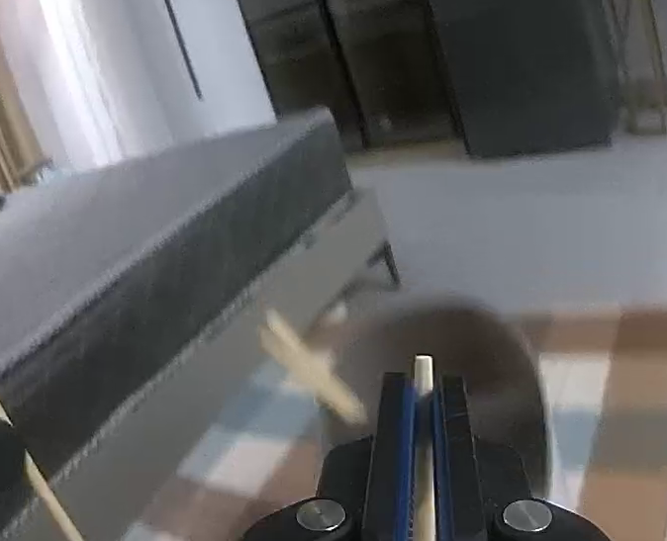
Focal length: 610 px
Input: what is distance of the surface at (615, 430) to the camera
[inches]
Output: 15.8
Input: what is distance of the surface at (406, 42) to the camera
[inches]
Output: 80.4
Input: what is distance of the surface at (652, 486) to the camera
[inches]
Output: 13.5
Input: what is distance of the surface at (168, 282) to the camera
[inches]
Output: 36.6
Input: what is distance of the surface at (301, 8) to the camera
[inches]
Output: 85.3
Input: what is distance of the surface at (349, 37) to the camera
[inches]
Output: 84.3
